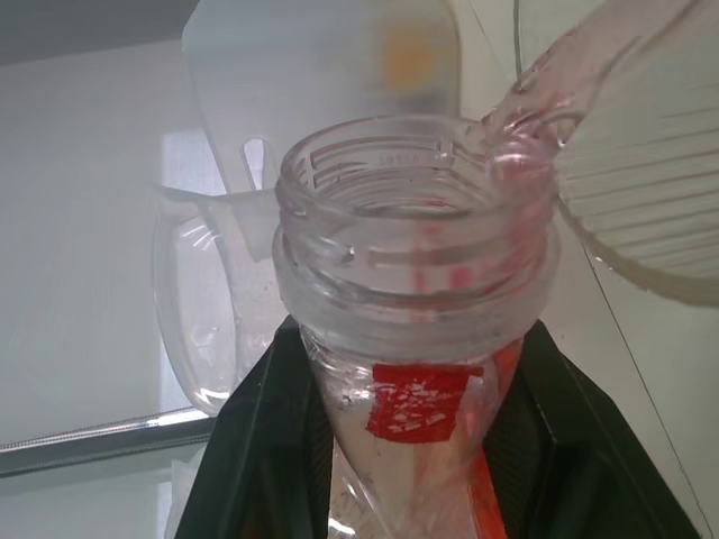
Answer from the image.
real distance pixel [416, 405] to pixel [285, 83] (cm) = 37.4
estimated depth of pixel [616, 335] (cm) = 23.9
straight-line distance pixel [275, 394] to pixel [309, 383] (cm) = 0.5
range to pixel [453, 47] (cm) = 38.6
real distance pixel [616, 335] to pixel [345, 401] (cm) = 22.6
